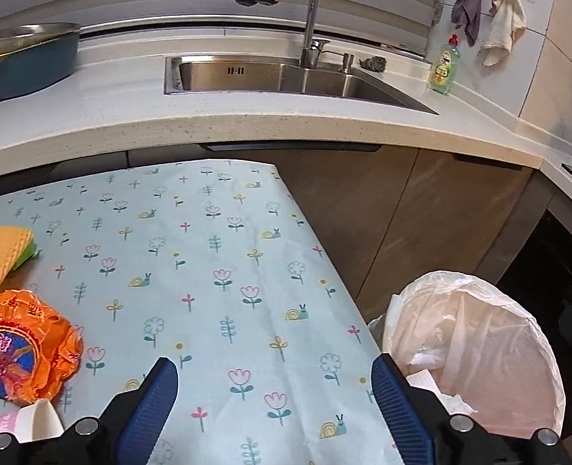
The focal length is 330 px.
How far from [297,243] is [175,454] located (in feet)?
0.733

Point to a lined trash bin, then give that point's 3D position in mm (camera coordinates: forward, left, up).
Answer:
[499, 331], at (350, -285, -120)

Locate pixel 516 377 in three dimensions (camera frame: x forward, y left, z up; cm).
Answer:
(31.9, -30.9, -17.8)

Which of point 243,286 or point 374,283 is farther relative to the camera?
point 374,283

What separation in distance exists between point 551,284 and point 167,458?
1.036 m

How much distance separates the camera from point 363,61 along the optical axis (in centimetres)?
96.1

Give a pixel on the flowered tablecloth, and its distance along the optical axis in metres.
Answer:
(219, 299), 0.258 metres

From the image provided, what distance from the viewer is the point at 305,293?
10.88 inches

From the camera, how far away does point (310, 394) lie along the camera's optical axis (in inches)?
8.04

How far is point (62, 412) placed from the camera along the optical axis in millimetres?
159

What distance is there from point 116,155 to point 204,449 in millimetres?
393

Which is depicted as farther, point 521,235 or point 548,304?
point 521,235

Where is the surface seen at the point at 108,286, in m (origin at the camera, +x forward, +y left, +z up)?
(0.251, 0.154, -0.044)

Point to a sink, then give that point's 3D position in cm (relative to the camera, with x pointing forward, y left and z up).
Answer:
(282, 79), at (87.8, 0.6, 44.7)

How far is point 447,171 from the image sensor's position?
2.103 ft

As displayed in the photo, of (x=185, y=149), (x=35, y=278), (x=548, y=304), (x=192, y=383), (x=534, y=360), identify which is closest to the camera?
(x=192, y=383)

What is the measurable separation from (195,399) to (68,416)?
94 millimetres

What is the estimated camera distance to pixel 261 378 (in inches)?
8.24

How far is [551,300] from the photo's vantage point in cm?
72.1

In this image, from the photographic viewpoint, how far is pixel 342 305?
0.888 ft

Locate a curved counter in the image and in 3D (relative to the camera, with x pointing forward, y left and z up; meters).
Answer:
(271,119), at (0.441, 0.018, 0.160)

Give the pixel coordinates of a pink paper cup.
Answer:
(26, 422)

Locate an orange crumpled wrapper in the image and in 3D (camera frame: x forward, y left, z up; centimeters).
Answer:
(23, 347), at (17.7, 20.1, -8.1)
